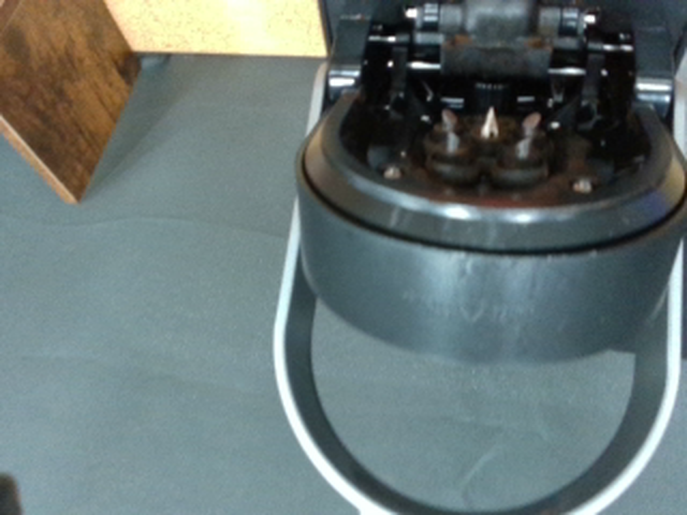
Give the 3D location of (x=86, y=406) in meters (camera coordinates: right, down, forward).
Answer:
(-0.185, 0.104, 0.458)

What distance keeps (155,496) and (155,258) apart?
18.0cm

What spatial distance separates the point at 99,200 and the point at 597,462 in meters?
0.478

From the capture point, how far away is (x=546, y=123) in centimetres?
22.0

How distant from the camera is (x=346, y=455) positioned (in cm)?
20.9

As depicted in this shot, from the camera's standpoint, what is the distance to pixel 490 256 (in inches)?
5.53

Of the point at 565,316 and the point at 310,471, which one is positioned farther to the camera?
the point at 310,471

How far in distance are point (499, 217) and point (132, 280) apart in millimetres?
420

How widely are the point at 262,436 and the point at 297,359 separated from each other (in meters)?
0.246

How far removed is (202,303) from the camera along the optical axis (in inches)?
19.29

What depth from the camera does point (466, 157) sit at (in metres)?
0.175

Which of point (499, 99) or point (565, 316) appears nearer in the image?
point (565, 316)

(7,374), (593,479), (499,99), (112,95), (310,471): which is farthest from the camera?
(112,95)

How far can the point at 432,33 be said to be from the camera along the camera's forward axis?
0.701 ft

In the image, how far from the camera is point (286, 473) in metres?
0.426

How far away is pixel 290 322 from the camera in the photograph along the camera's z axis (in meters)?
0.208

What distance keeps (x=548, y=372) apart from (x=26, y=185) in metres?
0.463

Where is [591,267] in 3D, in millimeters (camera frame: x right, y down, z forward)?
(51, 2, 143)

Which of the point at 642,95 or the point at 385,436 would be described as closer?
the point at 642,95

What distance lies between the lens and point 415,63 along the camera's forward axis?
0.234 metres

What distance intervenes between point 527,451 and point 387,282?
29.8 centimetres

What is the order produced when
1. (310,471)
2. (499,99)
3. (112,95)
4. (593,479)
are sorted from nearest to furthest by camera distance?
(593,479)
(499,99)
(310,471)
(112,95)

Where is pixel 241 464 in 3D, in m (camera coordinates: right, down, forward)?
(-0.074, 0.136, 0.431)
